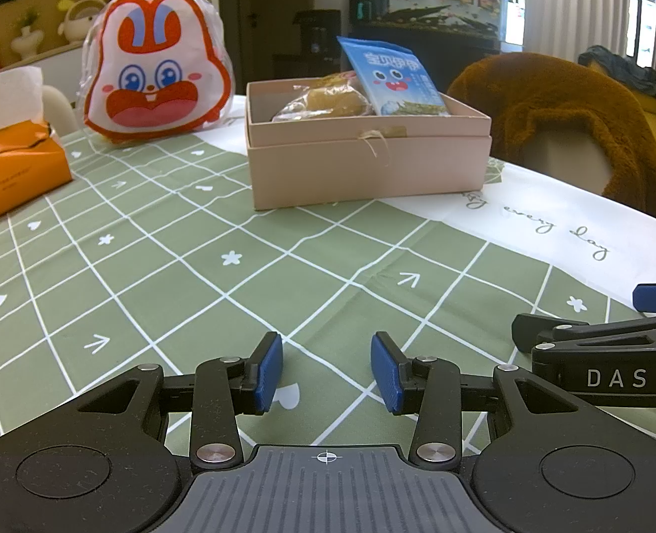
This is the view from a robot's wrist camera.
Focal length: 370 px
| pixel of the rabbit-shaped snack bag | (154, 70) |
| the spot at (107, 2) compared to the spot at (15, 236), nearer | The spot at (15, 236). |
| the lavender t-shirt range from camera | Not visible. |
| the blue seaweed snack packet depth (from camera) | 30.4 centimetres. |
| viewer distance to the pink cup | Not in view. |
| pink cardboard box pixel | (370, 163) |
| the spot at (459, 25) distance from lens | 173.4 centimetres. |
